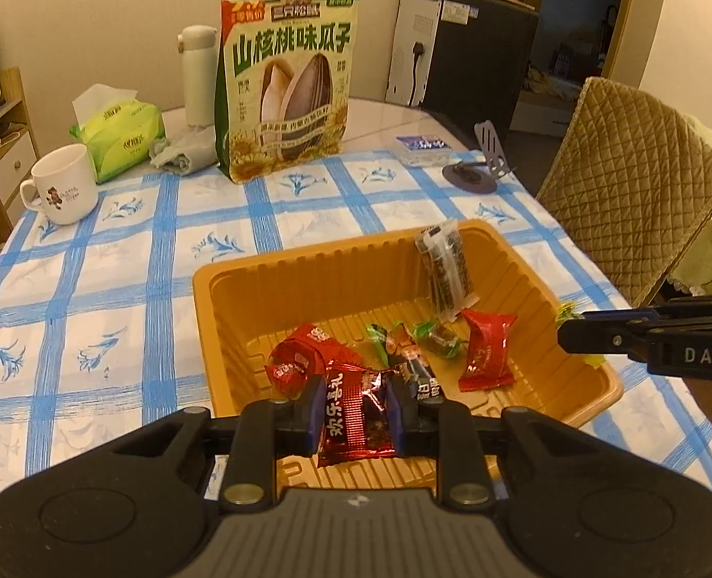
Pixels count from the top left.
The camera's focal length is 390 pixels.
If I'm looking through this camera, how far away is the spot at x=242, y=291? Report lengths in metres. Approx. 0.292 m.
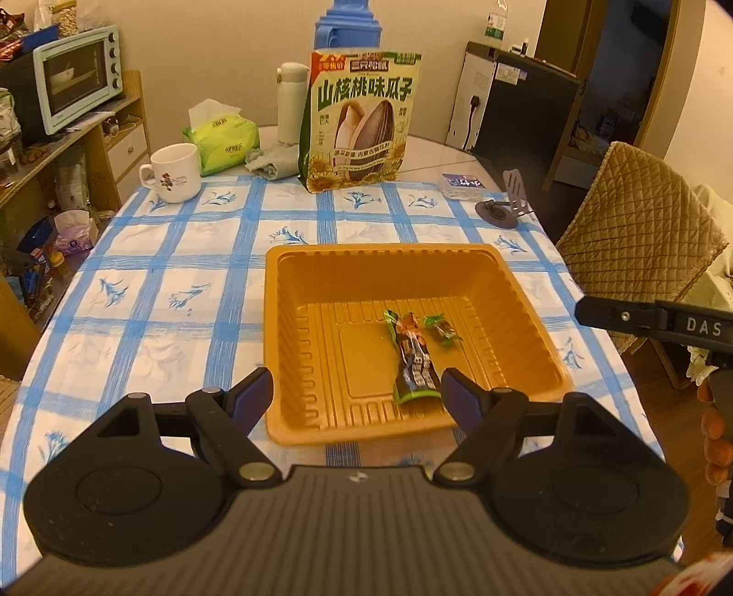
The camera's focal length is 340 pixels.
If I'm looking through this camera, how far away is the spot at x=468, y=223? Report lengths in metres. Approx. 0.564 m.
